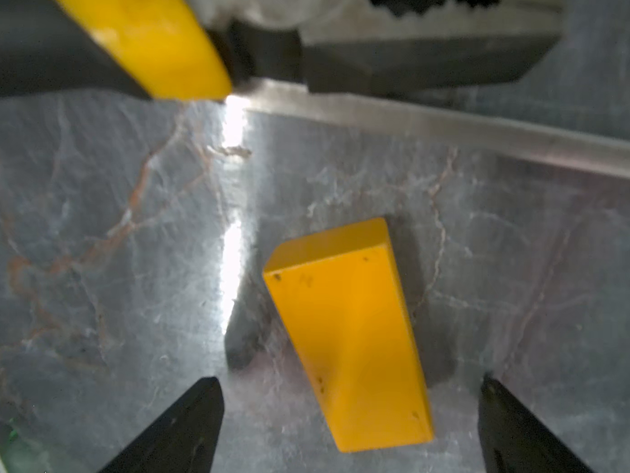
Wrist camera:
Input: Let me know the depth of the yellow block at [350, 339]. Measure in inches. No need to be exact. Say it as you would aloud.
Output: three inches
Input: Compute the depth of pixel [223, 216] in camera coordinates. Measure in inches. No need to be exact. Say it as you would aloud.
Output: three inches
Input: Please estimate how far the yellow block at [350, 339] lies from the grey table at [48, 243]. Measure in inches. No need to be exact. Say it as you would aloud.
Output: four inches
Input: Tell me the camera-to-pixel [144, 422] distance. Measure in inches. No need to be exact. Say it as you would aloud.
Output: five inches
